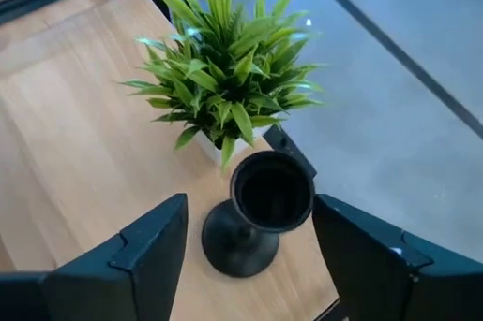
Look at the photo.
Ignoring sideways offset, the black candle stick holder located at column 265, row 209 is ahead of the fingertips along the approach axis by 1.8 centimeters.
